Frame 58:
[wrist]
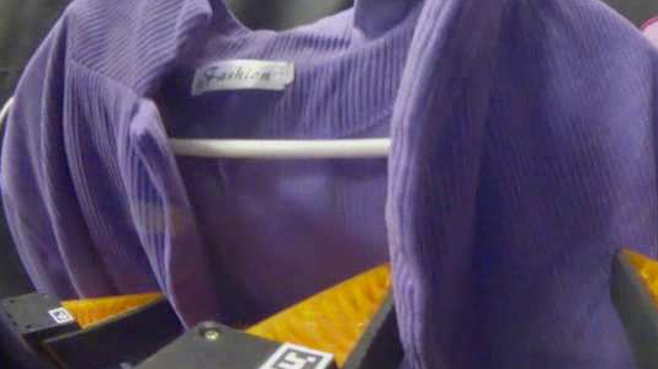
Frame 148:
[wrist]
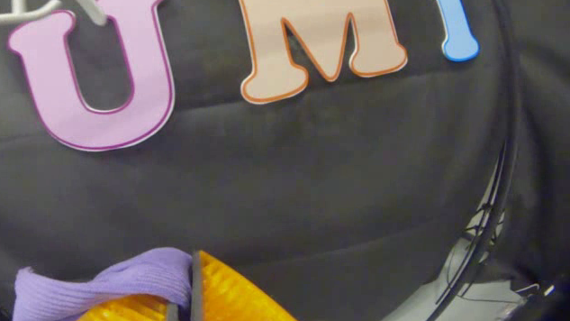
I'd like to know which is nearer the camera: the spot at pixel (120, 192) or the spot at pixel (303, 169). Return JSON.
{"answer": "spot at pixel (120, 192)"}
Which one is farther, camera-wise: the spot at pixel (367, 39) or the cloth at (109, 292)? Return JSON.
{"answer": "spot at pixel (367, 39)"}
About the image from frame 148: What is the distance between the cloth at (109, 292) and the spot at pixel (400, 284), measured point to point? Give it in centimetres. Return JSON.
{"answer_cm": 82.9}
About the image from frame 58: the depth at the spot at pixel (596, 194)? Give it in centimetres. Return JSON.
{"answer_cm": 10.8}
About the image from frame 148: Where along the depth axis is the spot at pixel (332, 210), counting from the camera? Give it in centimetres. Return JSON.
{"answer_cm": 54.2}
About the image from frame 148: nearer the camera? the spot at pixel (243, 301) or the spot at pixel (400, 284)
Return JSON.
{"answer": "spot at pixel (243, 301)"}
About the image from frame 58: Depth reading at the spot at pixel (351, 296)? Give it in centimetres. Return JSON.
{"answer_cm": 12.4}
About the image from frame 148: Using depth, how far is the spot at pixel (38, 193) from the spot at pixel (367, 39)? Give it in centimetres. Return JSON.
{"answer_cm": 66.1}
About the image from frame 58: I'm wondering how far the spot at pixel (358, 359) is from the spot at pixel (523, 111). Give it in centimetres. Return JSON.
{"answer_cm": 9.8}
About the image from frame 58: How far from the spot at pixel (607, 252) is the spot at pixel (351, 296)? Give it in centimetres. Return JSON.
{"answer_cm": 8.8}
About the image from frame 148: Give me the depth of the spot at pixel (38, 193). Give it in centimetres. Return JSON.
{"answer_cm": 36.1}
